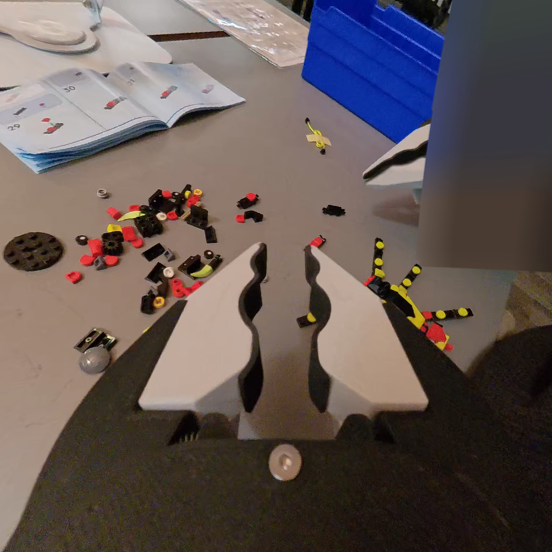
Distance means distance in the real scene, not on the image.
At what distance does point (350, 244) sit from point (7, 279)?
276mm

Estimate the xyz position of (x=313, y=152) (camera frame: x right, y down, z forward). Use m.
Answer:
(0.053, -0.165, 0.361)

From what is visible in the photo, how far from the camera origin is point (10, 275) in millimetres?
195

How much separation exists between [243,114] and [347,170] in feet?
0.517

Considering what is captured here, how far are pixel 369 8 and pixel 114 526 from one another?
72.0 cm

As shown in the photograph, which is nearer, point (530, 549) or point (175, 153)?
point (530, 549)

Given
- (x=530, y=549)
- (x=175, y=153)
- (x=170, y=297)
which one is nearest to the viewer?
(x=530, y=549)

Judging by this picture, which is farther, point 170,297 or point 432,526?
point 170,297

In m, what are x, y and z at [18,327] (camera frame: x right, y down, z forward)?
(-0.158, 0.032, 0.180)

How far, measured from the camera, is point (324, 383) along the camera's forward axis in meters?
0.071

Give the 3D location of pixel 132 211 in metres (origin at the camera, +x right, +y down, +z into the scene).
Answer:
(-0.120, -0.056, 0.241)

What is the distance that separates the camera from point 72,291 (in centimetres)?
19.8

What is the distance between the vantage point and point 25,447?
0.152 metres

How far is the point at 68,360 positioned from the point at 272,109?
381 millimetres

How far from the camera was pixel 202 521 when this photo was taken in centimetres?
4.4

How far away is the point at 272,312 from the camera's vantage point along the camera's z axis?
22.6 cm

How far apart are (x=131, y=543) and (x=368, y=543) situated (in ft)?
0.116

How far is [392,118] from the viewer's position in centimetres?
41.1

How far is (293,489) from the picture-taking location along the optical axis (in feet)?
0.154

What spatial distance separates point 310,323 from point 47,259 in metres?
0.195

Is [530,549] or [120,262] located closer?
[530,549]

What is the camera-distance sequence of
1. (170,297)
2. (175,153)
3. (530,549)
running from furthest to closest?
1. (175,153)
2. (170,297)
3. (530,549)

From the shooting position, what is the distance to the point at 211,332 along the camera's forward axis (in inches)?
3.29
